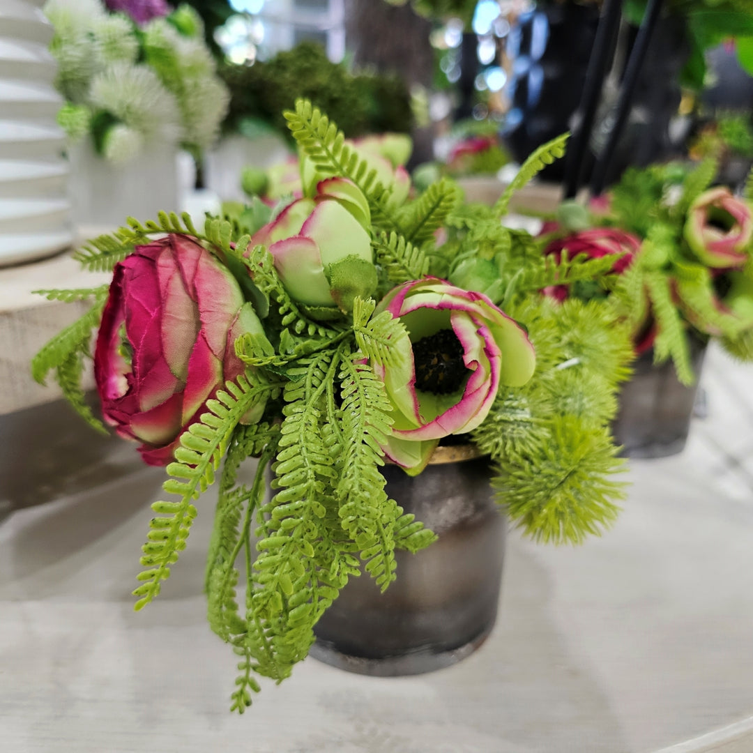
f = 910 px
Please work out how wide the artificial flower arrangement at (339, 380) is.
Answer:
Close to 19.7 cm.
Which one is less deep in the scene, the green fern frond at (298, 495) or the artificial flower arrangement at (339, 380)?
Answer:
Closer: the green fern frond
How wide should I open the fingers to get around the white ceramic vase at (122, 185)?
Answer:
I'd say 7.4 cm.
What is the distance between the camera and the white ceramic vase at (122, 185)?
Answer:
It's 74.3 cm away.
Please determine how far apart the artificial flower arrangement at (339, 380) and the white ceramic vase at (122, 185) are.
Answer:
The distance is about 47.5 cm.
